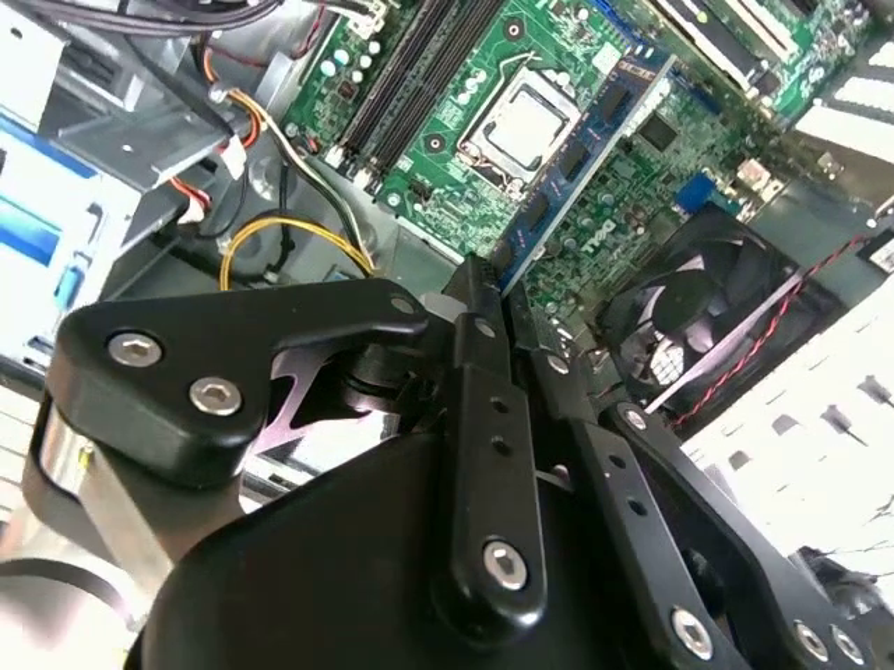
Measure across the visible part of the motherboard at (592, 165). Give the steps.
Real span: about 26.4 cm
Edges: (330, 165), (820, 165)
Span in pixels = 820 - 330 = 490 px
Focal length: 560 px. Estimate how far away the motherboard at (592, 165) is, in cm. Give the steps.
Distance from the camera = focal length * real span / span in pixels = 560 * 26.4 / 490 = 30.2 cm
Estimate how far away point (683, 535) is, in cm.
10.2
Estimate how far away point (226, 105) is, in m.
0.30
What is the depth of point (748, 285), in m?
0.25
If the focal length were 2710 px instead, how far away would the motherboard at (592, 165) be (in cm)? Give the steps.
Distance from the camera = focal length * real span / span in pixels = 2710 * 26.4 / 490 = 146.0 cm
